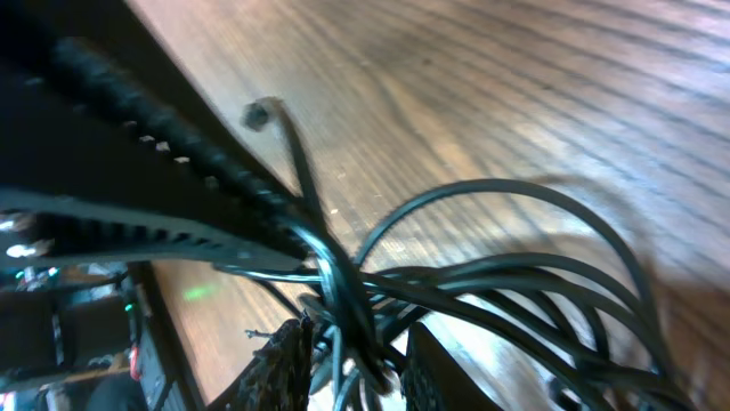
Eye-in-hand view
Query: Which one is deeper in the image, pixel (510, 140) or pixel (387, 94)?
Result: pixel (387, 94)
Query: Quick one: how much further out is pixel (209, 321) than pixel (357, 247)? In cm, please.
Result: approximately 13.9 centimetres
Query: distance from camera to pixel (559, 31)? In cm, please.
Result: approximately 13.9 centimetres
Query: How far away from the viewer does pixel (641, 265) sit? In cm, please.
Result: approximately 12.5 centimetres
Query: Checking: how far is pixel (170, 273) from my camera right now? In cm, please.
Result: approximately 42.1 centimetres
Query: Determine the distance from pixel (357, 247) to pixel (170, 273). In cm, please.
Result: approximately 30.2 centimetres
